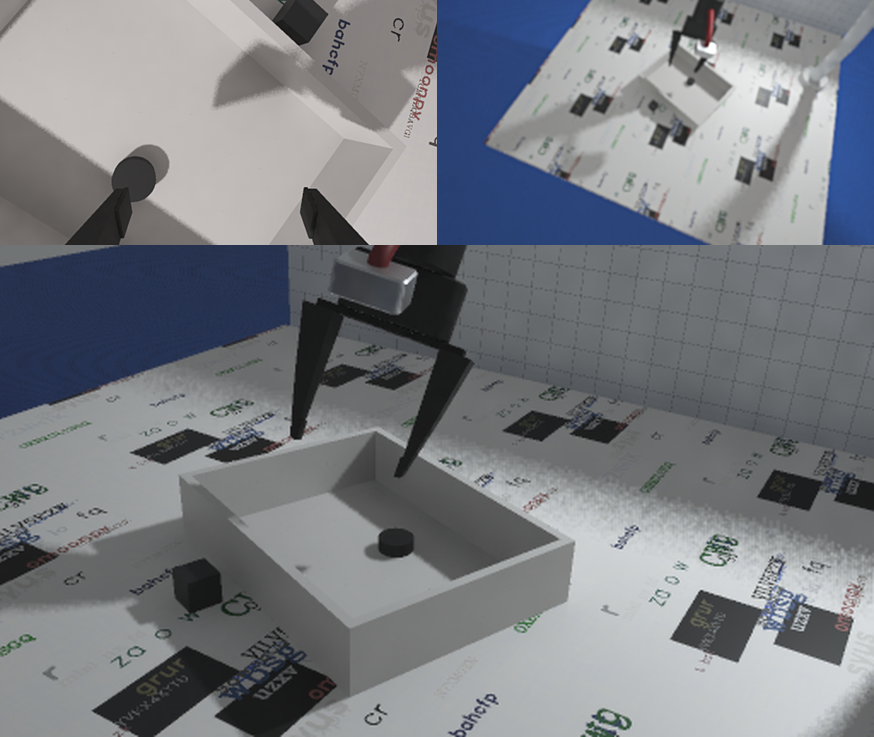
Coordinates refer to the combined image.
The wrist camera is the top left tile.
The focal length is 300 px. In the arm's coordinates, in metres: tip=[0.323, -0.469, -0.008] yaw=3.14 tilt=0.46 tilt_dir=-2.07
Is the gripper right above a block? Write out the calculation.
Block: at (300, 18)
Spot straight below the gripper: (190, 163)
Error right in the image: about 0.074 m
Error up in the image: about 0.102 m
Image right, in the arm's axes = (cos(yaw), sin(yaw)) = (cos(3.14), sin(3.14)) = (-1.000, 0.002)
Image up, in the arm's axes = (-sin(yaw), cos(yaw)) = (-0.002, -1.000)
Move = error right * image right + error up * image up = 0.074 * (-1.000, 0.002) + 0.102 * (-0.002, -1.000) = (-0.074, -0.102) m
Goal = tip + move = (0.323, -0.469) + (-0.074, -0.102) = (0.249, -0.571) m
Distance to move = sqrt((-0.074)^2 + (-0.102)^2) = 0.126 m
Lined up (within 0.02 m)? 0.126 >= 0.02, so no
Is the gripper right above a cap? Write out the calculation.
Cap: at (134, 177)
Spot straight below the gripper: (190, 163)
Error right in the image: about -0.039 m
Error up in the image: about -0.005 m
Image right, in the arm's axes = (cos(yaw), sin(yaw)) = (cos(3.14), sin(3.14)) = (-1.000, 0.002)
Image up, in the arm's axes = (-sin(yaw), cos(yaw)) = (-0.002, -1.000)
Move = error right * image right + error up * image up = -0.039 * (-1.000, 0.002) + (-0.005) * (-0.002, -1.000) = (0.039, 0.005) m
Goal = tip + move = (0.323, -0.469) + (0.039, 0.005) = (0.362, -0.464) m
Distance to move = sqrt(0.039^2 + 0.005^2) = 0.039 m
Lined up (within 0.02 m)? 0.039 >= 0.02, so no
